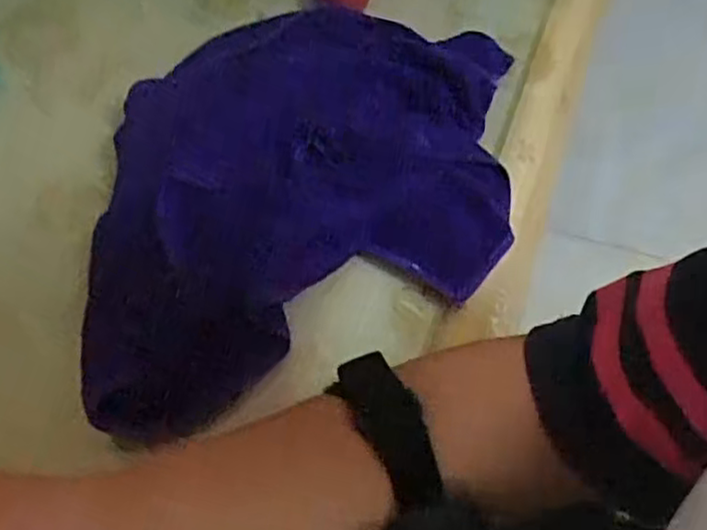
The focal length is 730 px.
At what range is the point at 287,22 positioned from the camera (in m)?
0.462

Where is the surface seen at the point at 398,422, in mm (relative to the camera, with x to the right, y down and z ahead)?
(19, 65, 299)

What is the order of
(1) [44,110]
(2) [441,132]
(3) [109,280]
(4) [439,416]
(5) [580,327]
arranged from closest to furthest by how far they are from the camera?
(4) [439,416], (5) [580,327], (3) [109,280], (2) [441,132], (1) [44,110]

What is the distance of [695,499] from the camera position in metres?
0.251

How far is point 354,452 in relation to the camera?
29.3 cm

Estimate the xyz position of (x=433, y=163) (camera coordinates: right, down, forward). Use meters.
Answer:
(0.046, -0.059, 0.424)

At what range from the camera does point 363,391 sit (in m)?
0.310

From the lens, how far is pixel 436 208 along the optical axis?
418 mm

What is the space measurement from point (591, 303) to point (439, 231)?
4.30 inches

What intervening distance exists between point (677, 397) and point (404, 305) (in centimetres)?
16.2

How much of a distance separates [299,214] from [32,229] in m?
0.182

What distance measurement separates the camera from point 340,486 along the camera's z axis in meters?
0.289

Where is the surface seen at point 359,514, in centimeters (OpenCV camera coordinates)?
(0.2, 10.0, 28.9)

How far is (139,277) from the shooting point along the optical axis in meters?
0.392

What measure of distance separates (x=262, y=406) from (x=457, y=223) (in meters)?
0.149

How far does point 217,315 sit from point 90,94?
0.212 meters

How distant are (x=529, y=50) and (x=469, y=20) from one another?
0.203m

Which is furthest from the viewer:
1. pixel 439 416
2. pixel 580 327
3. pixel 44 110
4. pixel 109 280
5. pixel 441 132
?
pixel 44 110

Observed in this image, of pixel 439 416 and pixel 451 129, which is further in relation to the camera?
pixel 451 129

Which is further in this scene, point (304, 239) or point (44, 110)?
point (44, 110)

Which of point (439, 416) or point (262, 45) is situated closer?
point (439, 416)

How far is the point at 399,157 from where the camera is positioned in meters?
0.419

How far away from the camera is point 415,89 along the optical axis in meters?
0.440
